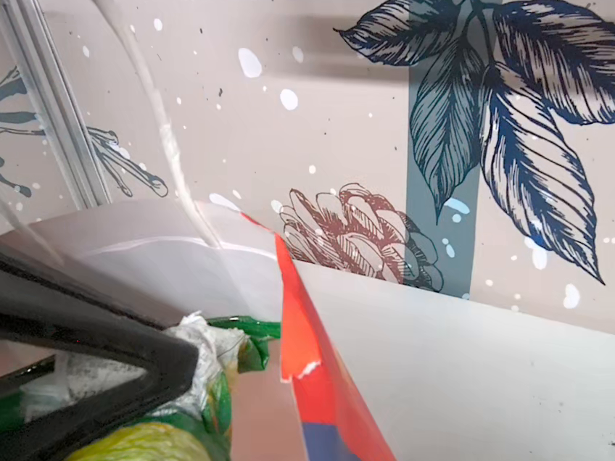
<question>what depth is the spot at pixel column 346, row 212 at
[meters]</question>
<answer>0.641 m</answer>
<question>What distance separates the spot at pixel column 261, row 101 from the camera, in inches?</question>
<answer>25.1 in</answer>
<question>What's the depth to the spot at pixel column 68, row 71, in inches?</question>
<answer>30.8 in</answer>
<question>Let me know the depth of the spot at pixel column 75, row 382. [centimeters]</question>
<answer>14.1 cm</answer>
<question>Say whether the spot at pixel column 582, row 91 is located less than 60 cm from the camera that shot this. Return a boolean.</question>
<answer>True</answer>
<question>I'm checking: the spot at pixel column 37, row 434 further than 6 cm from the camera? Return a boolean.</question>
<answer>True</answer>
